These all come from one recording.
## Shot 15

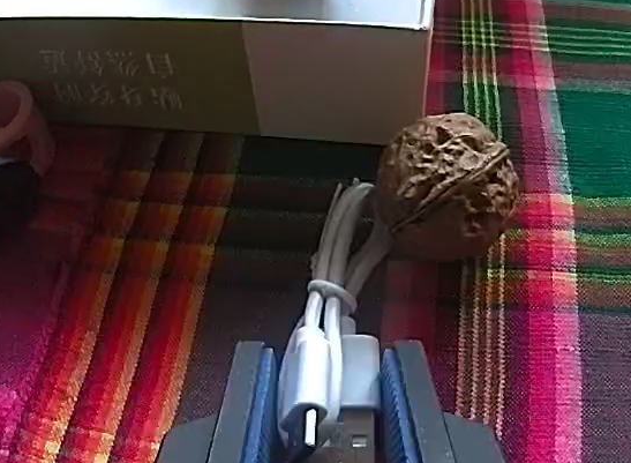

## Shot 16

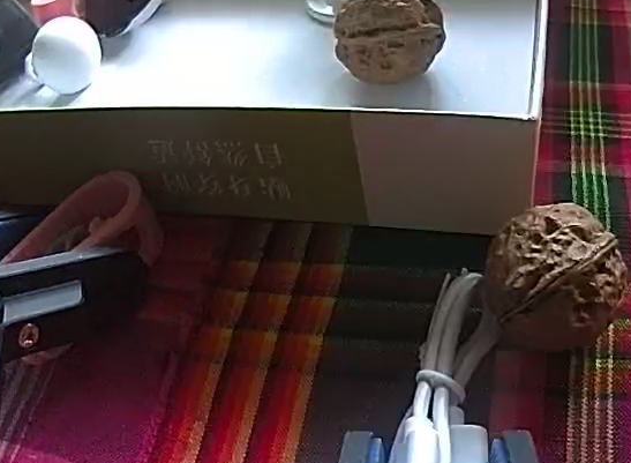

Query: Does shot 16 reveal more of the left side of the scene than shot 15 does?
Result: yes
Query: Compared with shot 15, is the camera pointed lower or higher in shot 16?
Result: higher
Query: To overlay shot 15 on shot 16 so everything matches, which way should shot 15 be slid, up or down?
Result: down
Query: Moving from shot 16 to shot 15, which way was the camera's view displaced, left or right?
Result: right
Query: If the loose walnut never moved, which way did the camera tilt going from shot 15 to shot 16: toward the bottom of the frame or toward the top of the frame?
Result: toward the top of the frame
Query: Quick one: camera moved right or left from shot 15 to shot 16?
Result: left
